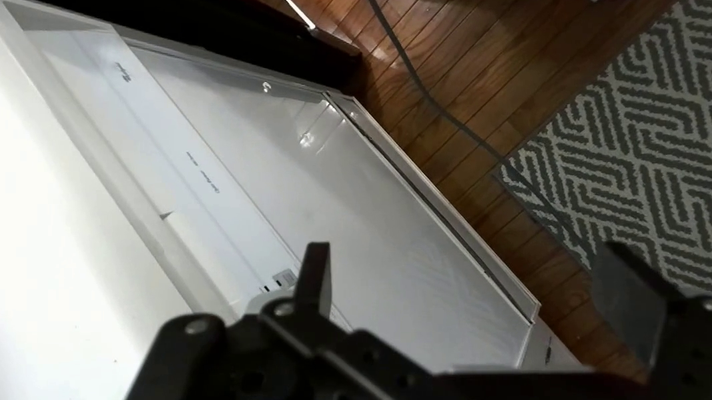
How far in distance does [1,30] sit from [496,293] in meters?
0.769

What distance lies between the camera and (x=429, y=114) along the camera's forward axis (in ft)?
3.895

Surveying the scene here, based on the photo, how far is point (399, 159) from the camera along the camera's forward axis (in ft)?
3.455

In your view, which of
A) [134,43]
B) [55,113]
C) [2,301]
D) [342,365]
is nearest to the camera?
[342,365]

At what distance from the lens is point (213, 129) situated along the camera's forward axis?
561mm

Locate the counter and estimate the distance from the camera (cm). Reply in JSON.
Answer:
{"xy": [21, 259], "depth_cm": 31.6}

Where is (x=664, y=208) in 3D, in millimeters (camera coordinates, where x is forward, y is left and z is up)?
(1001, -643, -17)

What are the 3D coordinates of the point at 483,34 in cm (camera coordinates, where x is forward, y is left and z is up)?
(111.7, -29.3, 38.1)

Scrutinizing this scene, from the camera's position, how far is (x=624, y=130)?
101.6 cm

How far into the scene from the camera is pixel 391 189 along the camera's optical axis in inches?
34.11

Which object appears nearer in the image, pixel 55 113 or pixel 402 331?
pixel 55 113

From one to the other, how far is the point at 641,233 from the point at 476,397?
43.67 inches

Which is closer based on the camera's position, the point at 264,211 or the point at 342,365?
the point at 342,365

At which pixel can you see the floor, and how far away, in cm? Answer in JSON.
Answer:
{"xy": [509, 72], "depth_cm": 110.1}

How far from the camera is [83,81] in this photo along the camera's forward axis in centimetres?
46.1

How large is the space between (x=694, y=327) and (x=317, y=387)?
0.080 meters

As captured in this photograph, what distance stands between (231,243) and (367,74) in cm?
90.2

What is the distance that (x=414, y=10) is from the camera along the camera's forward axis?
1.182 meters

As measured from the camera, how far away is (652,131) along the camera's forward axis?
3.261 ft
